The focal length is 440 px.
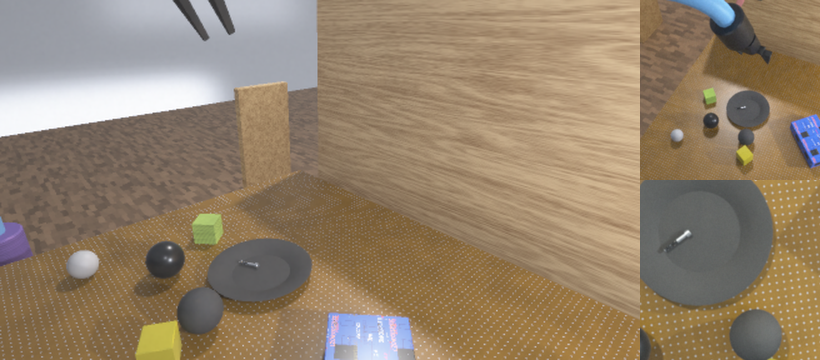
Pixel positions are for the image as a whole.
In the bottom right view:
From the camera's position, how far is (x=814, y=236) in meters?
0.499

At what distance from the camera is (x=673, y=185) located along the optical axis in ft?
1.553

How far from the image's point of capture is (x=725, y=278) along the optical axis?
48.7cm

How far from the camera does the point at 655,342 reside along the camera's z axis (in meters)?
0.501

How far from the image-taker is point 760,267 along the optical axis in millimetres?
484

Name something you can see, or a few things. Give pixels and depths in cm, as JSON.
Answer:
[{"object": "bolt", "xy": [678, 239], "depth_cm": 48.0}, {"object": "ball", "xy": [755, 336], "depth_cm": 45.0}, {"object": "plate", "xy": [713, 226], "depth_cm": 48.7}]

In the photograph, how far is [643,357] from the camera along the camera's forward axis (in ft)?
1.497
